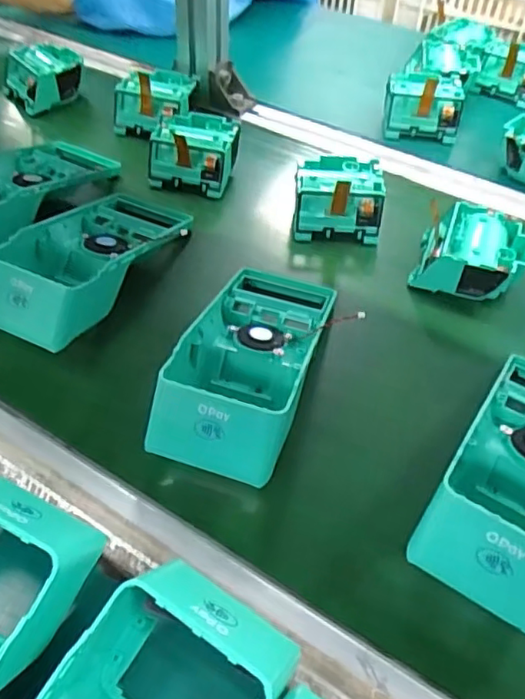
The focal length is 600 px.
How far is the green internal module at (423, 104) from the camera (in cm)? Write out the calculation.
Edge pixels: (382, 108), (463, 108)
Physical size ≈ 8.5 cm
Size in pixels = 463 − 382 = 81 px
Distance from the camera = focal length × physical size ÷ size in pixels = 600 × 8.5 ÷ 81 = 63.0 cm
